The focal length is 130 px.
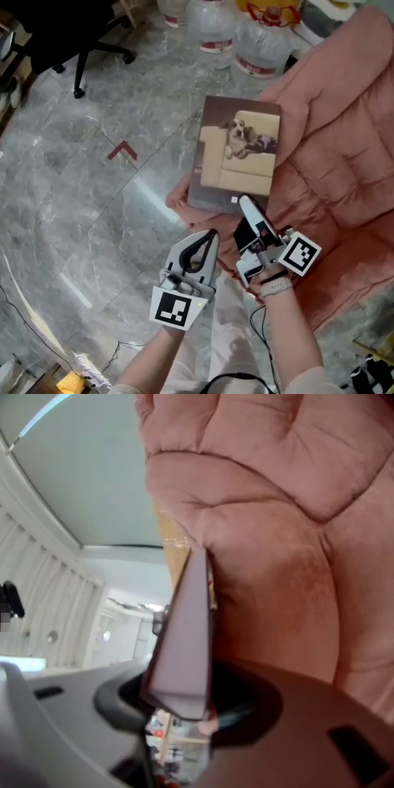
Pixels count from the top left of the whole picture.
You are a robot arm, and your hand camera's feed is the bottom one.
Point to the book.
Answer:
(184, 635)

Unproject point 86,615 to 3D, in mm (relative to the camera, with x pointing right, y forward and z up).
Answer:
(-2355, 2074, -504)

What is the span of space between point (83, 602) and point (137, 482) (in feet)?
8.235

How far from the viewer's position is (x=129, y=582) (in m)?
2.090

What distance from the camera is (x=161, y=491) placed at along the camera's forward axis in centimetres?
25.0

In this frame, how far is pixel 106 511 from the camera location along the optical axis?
97.8 cm

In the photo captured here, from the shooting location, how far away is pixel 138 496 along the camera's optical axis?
0.860 m

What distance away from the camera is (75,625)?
178.5 centimetres

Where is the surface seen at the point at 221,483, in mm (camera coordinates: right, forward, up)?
(46, 184, 194)

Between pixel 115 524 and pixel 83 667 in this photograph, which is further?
pixel 83 667

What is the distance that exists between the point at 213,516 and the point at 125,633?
7.513 meters

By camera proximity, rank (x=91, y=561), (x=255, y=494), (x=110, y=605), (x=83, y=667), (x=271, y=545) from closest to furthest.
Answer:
(x=271, y=545), (x=255, y=494), (x=91, y=561), (x=83, y=667), (x=110, y=605)

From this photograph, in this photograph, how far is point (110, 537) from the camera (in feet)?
4.408

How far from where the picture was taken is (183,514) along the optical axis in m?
0.234

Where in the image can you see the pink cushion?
(310, 533)

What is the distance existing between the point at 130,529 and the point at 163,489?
4.183 ft

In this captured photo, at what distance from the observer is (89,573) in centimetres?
191.3

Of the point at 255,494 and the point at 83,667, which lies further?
the point at 83,667

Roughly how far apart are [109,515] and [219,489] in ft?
4.682
